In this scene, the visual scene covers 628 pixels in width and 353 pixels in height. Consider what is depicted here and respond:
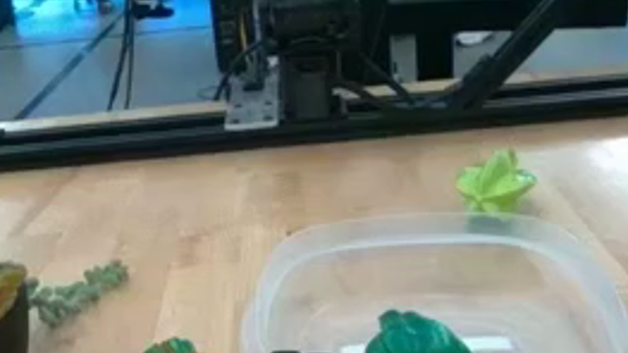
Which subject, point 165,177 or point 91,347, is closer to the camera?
point 91,347

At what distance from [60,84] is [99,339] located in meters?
4.286

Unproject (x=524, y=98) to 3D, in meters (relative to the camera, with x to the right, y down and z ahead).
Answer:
(0.195, -0.071, 0.763)

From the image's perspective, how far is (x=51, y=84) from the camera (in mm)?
4385

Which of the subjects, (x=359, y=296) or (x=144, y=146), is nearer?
(x=359, y=296)

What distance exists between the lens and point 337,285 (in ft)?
1.453

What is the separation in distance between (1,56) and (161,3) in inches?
167.53

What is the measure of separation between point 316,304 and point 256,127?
0.332m

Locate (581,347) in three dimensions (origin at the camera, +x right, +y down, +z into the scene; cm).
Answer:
(13.5, 8.8, 40.1)

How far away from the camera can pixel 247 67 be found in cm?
85.2

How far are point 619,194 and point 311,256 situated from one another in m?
0.273

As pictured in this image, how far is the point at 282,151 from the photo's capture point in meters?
0.730

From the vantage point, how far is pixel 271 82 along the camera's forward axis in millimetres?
850

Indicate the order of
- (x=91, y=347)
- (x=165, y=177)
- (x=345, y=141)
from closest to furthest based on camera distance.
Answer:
(x=91, y=347)
(x=165, y=177)
(x=345, y=141)

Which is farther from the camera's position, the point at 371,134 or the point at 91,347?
the point at 371,134

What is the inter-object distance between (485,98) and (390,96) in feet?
0.313

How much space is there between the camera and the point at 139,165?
72.7cm

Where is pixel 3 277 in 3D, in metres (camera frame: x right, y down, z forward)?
(-0.156, 0.051, 0.373)

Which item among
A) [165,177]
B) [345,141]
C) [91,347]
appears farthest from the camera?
[345,141]

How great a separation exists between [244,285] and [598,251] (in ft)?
0.738

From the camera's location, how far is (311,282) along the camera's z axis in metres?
0.432

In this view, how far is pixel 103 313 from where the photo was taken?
47.0 centimetres

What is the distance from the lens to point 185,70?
134.01 inches
